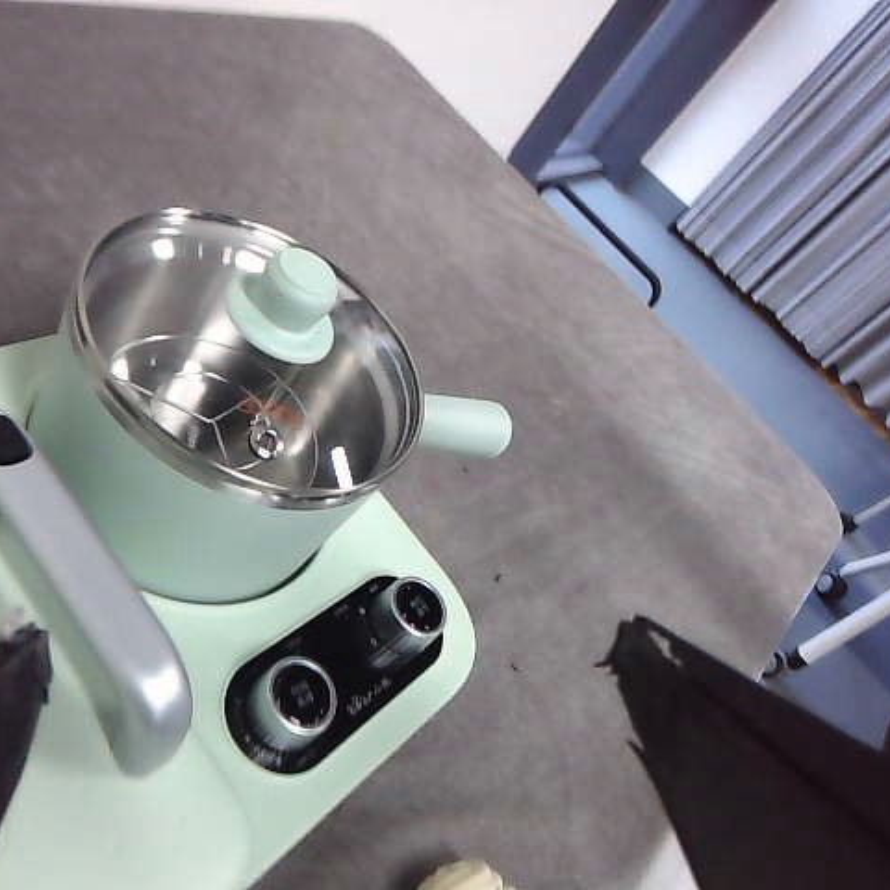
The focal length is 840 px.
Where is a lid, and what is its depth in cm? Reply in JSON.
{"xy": [236, 353], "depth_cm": 34.5}
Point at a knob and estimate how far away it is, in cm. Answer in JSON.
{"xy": [293, 696], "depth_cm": 34.5}
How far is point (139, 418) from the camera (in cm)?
30.3
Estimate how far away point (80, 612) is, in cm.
27.1
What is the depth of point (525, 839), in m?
0.447
